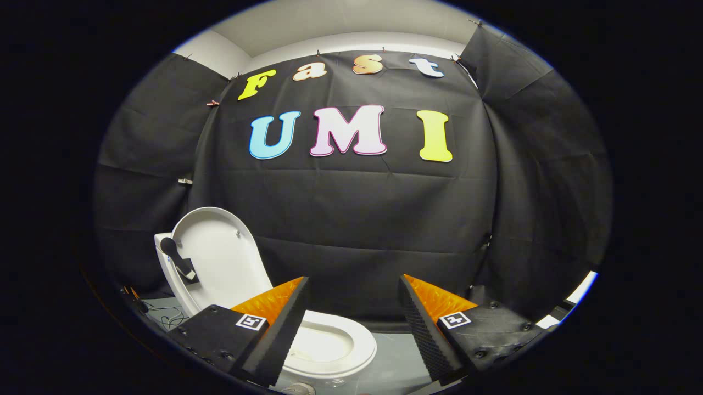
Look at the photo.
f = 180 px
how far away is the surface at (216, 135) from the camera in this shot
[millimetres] Depth: 895 millimetres.
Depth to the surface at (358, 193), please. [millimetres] It's about 752 millimetres away.
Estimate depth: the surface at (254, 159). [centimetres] The camera is 84.5 centimetres from the surface at (254, 159).
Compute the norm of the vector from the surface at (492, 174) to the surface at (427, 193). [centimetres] Approximately 35.0 centimetres.
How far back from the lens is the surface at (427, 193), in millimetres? 705 millimetres, roughly.
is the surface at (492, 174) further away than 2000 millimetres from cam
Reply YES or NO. NO.
